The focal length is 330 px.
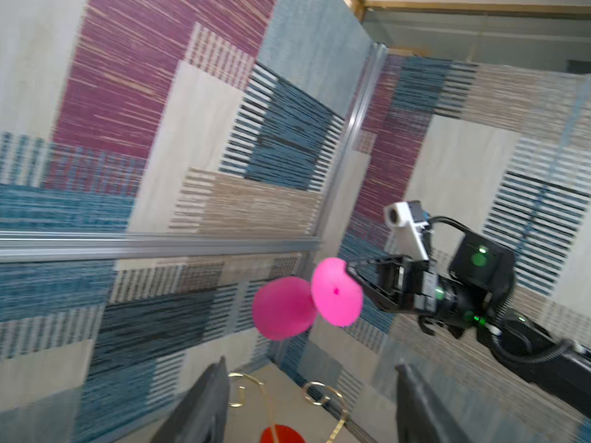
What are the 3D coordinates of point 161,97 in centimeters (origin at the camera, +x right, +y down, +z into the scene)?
(-20.7, -18.2, 50.7)

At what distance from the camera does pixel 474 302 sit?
436mm

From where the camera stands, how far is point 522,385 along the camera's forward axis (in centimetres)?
70.8

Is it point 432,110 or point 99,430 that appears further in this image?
point 432,110

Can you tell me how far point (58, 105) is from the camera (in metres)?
0.419

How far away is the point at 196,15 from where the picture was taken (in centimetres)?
49.0

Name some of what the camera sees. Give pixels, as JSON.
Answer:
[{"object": "pink glass", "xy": [336, 292]}]

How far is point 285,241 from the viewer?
837 millimetres

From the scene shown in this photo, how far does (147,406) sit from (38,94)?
24.84 inches

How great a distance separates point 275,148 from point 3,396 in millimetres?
599

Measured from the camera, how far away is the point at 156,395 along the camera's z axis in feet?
2.520

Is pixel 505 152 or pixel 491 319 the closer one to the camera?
pixel 491 319

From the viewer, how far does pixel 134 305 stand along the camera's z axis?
63.9 cm

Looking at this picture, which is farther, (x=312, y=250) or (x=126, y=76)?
(x=312, y=250)

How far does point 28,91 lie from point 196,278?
1.450 feet

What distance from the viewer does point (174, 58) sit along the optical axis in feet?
1.625

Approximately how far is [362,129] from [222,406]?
3.081 feet

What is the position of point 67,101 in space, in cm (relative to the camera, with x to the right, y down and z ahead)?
(-29.0, -14.6, 42.3)
